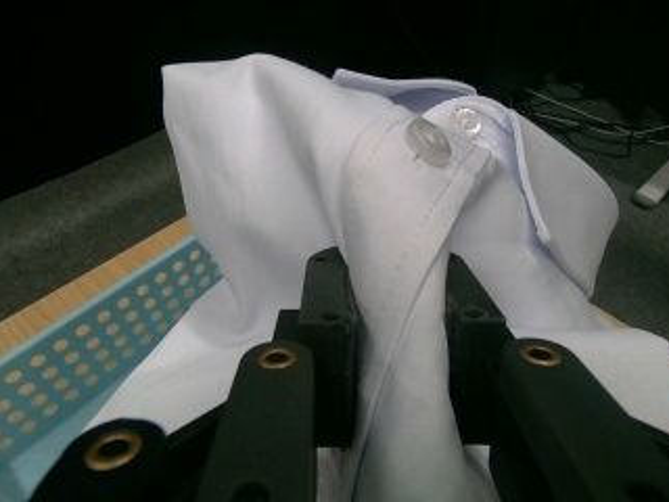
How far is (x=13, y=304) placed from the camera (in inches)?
46.59

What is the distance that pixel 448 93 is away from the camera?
169 mm

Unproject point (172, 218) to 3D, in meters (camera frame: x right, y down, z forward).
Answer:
(-0.494, -0.099, 1.392)

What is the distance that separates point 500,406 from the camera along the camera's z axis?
0.235 ft

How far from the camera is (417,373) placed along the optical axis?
0.249 feet

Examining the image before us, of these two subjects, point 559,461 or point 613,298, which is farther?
point 613,298

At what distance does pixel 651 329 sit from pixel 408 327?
4.473 ft

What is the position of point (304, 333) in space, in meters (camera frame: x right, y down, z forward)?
(-0.005, 0.014, 0.075)

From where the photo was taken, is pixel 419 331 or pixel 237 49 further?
pixel 237 49

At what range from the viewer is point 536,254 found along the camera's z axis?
144 millimetres

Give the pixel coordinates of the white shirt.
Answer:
[316,166]

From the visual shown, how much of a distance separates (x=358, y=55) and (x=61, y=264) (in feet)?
4.04

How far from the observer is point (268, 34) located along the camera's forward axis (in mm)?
1593

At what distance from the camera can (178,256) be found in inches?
13.15

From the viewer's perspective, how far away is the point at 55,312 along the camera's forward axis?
1.287ft

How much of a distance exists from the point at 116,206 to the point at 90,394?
1221 mm

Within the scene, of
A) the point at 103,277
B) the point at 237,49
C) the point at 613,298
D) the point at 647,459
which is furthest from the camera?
the point at 237,49

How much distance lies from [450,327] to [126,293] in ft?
0.94
